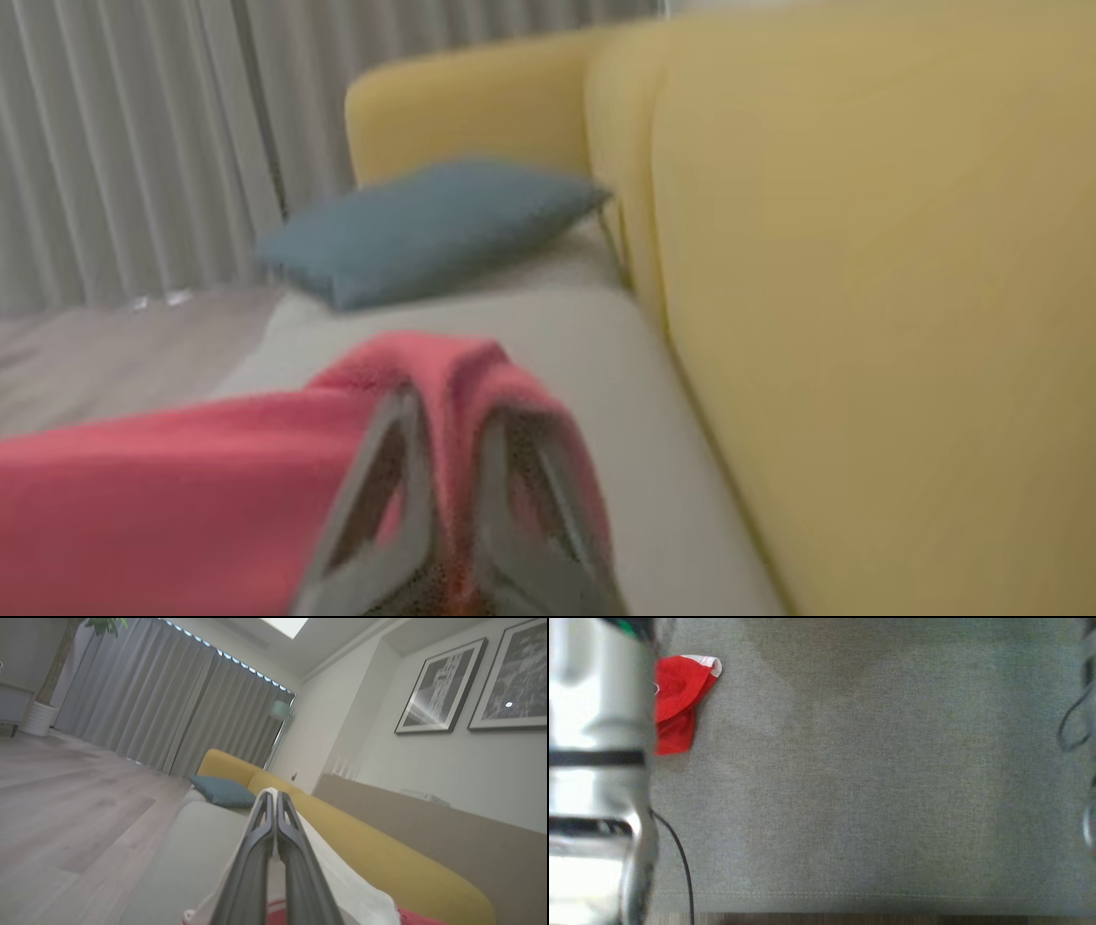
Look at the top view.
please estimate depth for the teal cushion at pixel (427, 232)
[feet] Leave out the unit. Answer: 5.0
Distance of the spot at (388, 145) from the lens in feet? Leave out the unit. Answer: 8.8
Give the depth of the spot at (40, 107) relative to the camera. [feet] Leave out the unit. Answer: 11.4
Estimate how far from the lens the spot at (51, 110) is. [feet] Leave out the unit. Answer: 11.4
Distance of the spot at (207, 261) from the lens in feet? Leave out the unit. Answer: 11.8
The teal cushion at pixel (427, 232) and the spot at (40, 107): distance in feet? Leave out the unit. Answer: 8.6
